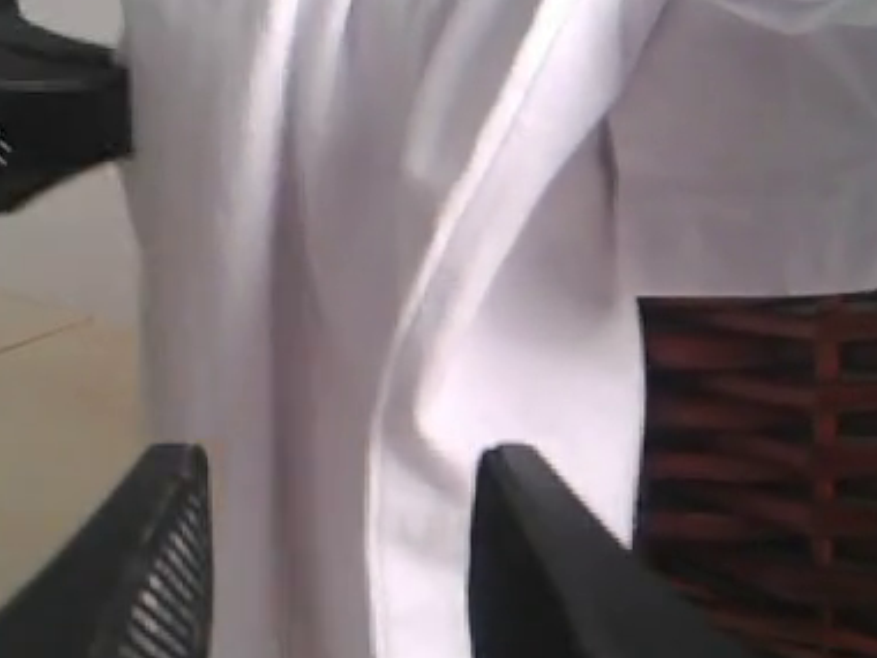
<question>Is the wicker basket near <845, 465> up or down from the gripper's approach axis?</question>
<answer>down</answer>
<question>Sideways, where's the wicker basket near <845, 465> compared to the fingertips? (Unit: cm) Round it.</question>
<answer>10 right</answer>
